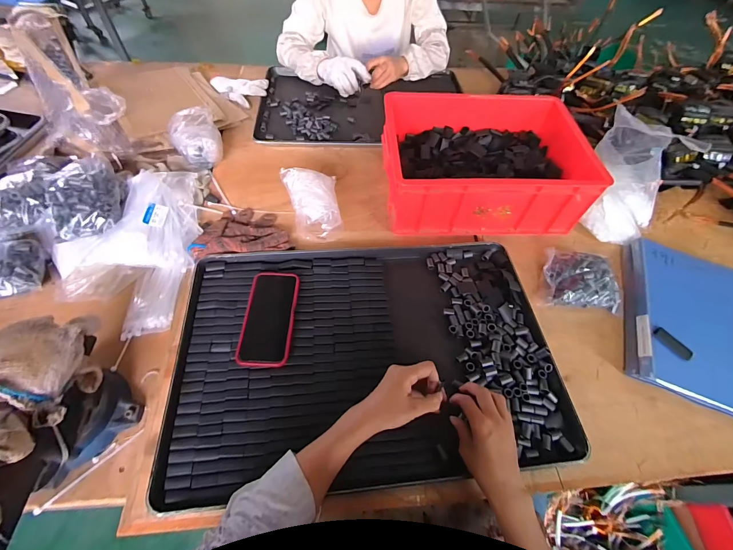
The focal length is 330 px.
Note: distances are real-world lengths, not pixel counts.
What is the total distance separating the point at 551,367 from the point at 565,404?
56mm

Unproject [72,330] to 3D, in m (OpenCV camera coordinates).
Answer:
(-0.385, 0.072, 0.435)

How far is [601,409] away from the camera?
0.52 metres

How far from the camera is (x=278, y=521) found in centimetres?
36.1

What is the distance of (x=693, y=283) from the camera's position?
2.076 feet

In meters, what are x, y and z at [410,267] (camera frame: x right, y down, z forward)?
(0.084, -0.015, 0.640)

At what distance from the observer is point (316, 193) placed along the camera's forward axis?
664mm

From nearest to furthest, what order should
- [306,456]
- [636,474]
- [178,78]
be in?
[306,456]
[636,474]
[178,78]

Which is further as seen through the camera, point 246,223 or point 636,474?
point 246,223

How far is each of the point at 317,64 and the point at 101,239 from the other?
0.70 meters

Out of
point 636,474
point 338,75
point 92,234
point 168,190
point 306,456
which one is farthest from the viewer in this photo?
point 338,75

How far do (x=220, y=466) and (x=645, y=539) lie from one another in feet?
3.73

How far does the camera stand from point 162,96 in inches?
34.36

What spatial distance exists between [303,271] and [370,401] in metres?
0.28

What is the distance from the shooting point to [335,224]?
66.2cm

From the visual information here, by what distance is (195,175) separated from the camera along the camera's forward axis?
0.76 m

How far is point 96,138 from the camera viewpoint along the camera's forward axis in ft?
2.56

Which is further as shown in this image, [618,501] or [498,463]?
[618,501]

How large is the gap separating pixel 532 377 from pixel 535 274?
229mm

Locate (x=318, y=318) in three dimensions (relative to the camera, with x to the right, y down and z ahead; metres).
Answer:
(-0.081, 0.074, 0.563)

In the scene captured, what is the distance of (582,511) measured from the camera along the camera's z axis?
984mm

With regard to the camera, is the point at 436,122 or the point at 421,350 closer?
the point at 421,350

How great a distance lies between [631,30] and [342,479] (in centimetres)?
138.0
